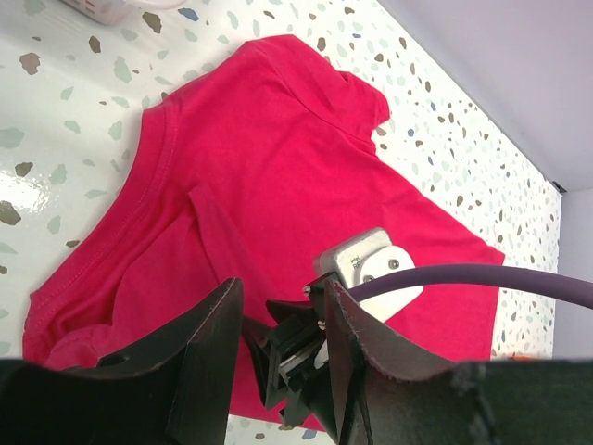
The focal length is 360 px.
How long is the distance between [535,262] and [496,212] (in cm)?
17.4

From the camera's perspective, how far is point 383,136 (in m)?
0.491

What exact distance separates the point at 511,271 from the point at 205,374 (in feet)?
0.335

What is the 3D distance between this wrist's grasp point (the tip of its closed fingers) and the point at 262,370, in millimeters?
158

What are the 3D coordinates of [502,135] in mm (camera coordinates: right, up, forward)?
(389, 174, 696)

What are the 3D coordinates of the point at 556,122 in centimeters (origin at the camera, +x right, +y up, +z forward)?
(48.4, 19.6, 68.1)

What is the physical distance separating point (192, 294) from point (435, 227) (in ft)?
1.208

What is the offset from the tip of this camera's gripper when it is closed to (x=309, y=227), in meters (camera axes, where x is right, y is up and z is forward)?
(0.016, 0.022, 0.255)

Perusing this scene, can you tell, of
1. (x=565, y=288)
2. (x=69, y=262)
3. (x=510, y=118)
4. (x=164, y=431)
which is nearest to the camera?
(x=164, y=431)

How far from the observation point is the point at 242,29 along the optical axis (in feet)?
1.239

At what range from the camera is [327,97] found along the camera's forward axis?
418 millimetres

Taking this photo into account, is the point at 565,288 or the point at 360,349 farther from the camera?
the point at 565,288

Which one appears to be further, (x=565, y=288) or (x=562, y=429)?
(x=565, y=288)

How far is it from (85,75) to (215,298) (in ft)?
0.877

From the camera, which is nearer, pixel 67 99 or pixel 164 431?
pixel 164 431

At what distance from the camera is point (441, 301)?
528mm

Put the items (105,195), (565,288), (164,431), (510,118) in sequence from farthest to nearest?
(510,118)
(105,195)
(565,288)
(164,431)

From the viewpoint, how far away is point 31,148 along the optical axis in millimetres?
263

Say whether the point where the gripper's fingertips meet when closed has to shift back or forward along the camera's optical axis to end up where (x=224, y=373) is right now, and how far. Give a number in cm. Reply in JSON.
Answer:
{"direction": "back", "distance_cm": 4.0}

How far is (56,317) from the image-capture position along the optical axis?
0.252 meters

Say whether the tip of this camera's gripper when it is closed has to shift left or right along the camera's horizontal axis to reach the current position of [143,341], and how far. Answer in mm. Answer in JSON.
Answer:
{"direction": "left", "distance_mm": 29}

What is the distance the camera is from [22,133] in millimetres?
260

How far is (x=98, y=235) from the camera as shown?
0.275 metres

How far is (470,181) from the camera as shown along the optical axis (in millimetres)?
611

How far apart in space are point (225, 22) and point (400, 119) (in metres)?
0.273

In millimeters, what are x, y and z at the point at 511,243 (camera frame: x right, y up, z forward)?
(396, -34, 678)

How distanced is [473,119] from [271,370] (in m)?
0.591
